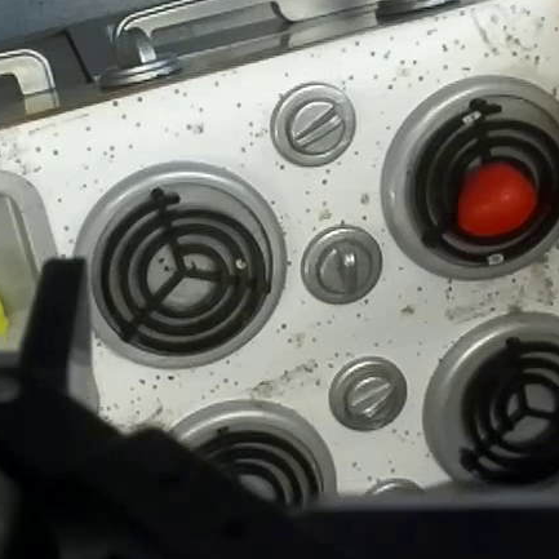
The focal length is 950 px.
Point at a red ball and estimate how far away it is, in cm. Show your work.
Pixel: (496, 193)
Opposite edges: (458, 200), (536, 200)
Span in pixels = 536 - 458 = 78 px
Physical span ≈ 5.1 cm
Distance = focal length × physical span / span in pixels = 950 × 5.1 / 78 = 62.1 cm
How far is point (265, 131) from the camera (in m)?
0.578
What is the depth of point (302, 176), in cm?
58.7
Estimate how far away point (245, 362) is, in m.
0.609
